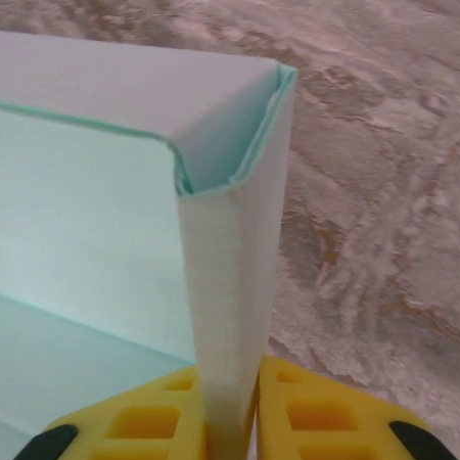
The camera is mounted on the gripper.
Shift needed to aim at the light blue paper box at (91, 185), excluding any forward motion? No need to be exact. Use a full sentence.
The lateral and vertical move bringing the gripper in line with the light blue paper box is 4 centimetres left and 3 centimetres up.

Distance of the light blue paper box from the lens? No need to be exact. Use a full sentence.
Along the camera's viewing axis, the light blue paper box is 12 centimetres out.

